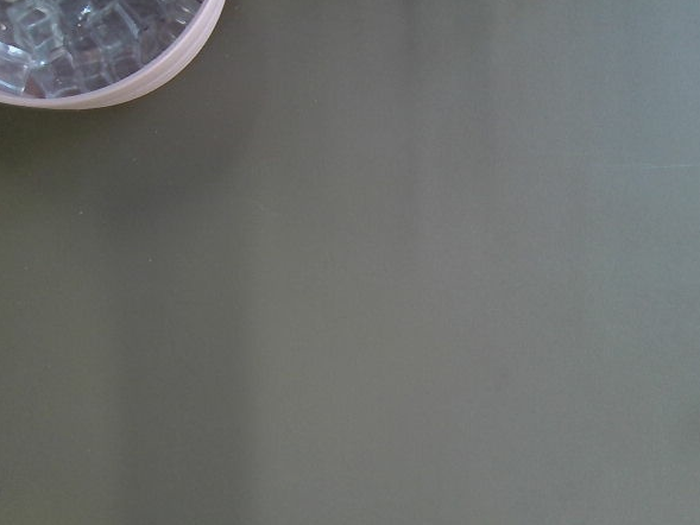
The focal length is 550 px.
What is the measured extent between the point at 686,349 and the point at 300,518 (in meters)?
0.29

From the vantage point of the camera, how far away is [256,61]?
0.37m

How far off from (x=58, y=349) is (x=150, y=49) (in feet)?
0.69

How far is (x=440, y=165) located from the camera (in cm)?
37.6

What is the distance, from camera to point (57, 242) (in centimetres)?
37.4

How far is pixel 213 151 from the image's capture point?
374 millimetres

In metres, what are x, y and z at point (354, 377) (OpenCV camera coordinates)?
(0.003, 0.079, 0.379)

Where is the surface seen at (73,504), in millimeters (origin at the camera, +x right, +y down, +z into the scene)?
(-193, 168, 379)

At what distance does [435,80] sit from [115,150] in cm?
22.4

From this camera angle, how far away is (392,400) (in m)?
0.38

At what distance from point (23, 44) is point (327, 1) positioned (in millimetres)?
191

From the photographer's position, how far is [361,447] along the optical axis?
380 millimetres

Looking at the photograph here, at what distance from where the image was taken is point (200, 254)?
0.38 meters

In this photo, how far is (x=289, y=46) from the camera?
0.37m

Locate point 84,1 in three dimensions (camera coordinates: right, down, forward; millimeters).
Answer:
(-152, -150, 311)

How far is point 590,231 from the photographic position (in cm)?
37.9

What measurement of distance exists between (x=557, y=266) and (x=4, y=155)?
0.39m

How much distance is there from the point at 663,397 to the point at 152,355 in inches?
13.89
